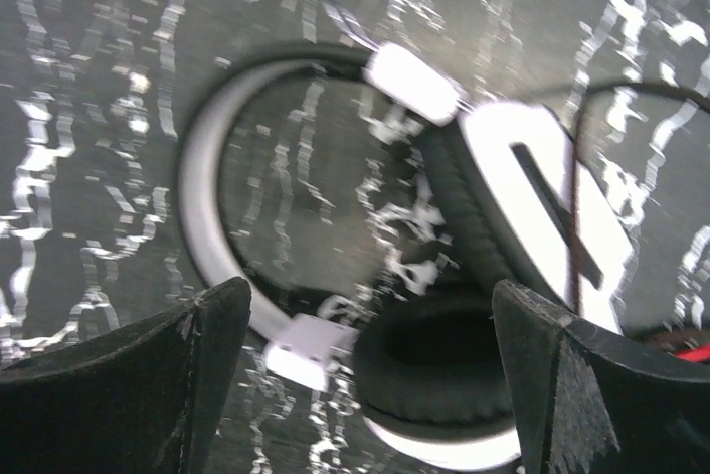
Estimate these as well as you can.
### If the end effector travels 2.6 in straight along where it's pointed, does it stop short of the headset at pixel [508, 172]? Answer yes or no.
No

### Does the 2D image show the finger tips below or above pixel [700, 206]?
Below

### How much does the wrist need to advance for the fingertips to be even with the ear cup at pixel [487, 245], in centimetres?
Around 1.1 cm

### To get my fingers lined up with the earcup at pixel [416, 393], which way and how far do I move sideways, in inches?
0.7 in right

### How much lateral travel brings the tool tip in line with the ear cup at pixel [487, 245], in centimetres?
4.1 cm right

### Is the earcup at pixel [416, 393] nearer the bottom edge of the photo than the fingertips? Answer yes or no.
Yes

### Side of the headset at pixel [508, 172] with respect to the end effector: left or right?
Right

